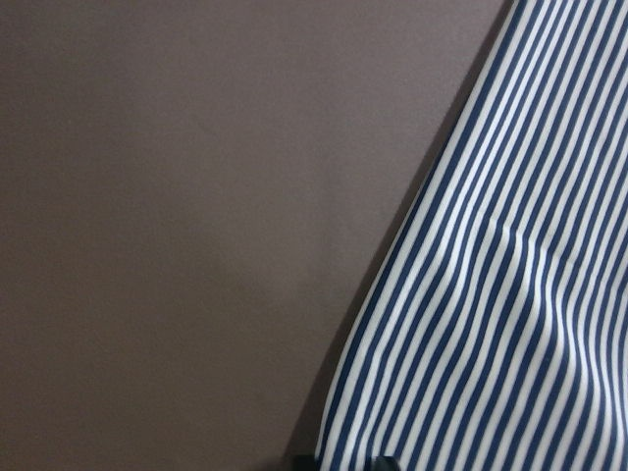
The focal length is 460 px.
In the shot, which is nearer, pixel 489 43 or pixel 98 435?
pixel 98 435

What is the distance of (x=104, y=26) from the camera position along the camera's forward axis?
0.152 m

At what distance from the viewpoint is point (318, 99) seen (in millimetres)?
169

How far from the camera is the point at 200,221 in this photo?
0.157 m

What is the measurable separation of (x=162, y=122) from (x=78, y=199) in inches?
1.48

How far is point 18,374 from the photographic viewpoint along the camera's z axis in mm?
143

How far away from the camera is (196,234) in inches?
6.18

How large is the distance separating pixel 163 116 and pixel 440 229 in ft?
0.354

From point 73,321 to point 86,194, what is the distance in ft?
0.135

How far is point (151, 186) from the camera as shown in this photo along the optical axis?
15.4 centimetres

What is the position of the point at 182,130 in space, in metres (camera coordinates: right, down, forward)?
(-0.046, -0.037, 0.157)

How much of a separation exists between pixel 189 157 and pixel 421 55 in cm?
9.8

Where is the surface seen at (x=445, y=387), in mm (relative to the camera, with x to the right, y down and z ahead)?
(49, 55, 170)

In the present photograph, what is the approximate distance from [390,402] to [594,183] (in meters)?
0.125

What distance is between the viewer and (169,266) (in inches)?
6.08

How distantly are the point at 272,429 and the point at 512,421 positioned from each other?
0.091 m

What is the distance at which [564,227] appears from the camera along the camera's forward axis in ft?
0.611

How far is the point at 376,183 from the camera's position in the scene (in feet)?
0.568

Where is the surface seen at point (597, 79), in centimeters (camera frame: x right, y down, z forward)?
(12.0, -6.7, 19.3)
